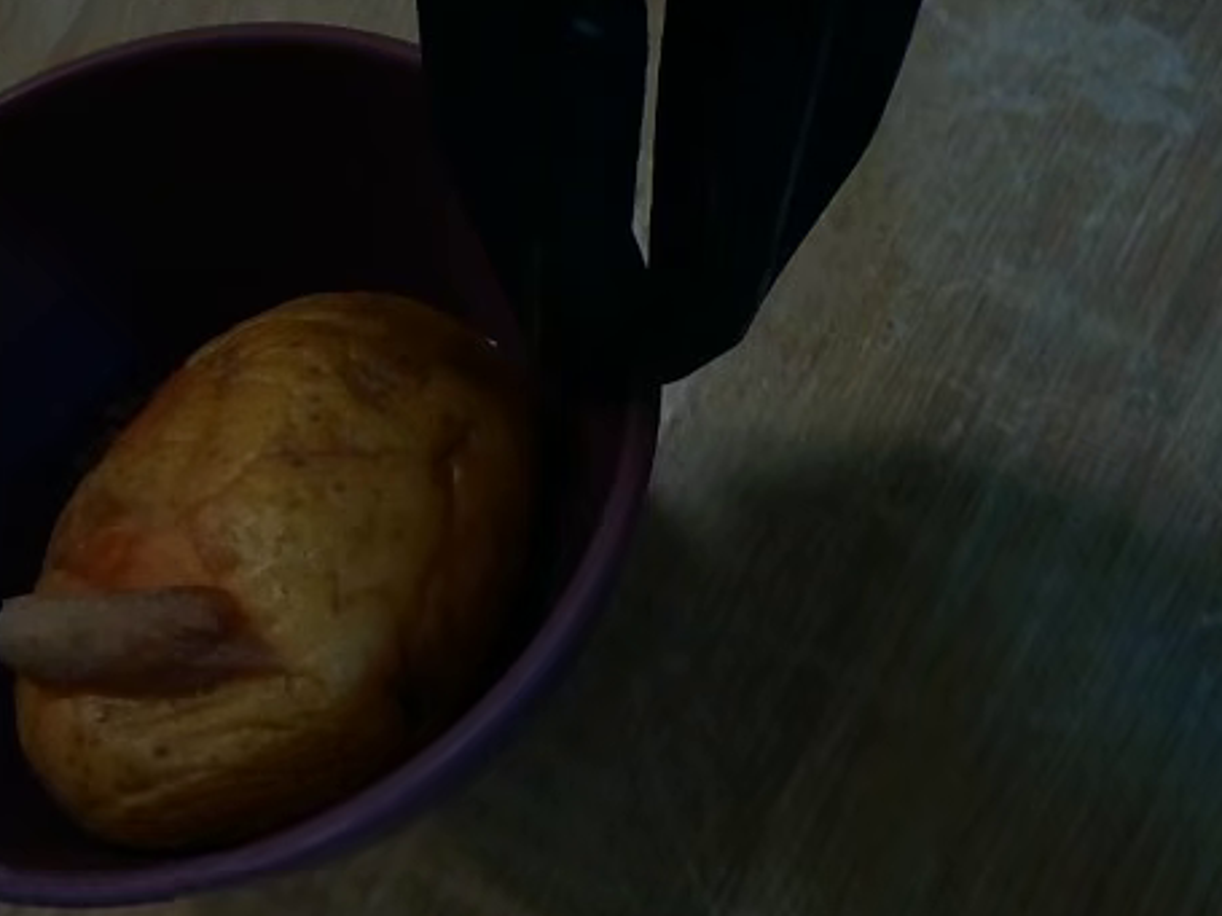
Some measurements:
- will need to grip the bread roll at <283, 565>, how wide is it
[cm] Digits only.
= 4.8
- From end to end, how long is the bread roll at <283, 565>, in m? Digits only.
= 0.070
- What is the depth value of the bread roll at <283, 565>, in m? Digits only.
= 0.109
